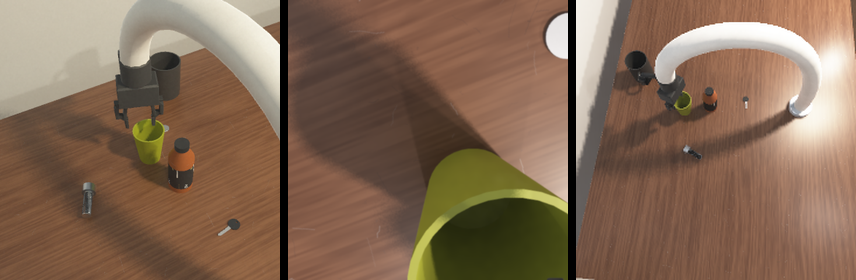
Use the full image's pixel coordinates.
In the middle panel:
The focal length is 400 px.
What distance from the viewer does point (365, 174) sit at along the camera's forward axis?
8.82 inches

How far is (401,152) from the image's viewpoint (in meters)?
0.222

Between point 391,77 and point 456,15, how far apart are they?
4.6cm

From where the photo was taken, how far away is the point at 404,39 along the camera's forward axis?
0.207 metres

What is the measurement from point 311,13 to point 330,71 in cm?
3.0

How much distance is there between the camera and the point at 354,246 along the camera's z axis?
9.23 inches

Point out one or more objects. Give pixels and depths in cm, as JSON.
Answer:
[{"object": "cup", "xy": [500, 227], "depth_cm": 22.2}, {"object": "coin", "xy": [567, 35], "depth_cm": 20.8}]

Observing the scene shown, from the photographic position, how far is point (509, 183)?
0.462 ft

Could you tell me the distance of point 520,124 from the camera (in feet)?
0.722

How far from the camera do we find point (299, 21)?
0.665 feet

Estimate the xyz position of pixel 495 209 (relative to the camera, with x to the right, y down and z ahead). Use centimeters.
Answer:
(3.8, 4.0, 22.8)

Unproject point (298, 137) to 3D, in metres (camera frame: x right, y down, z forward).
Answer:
(-0.071, -0.001, 0.217)

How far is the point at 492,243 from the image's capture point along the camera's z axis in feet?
0.703
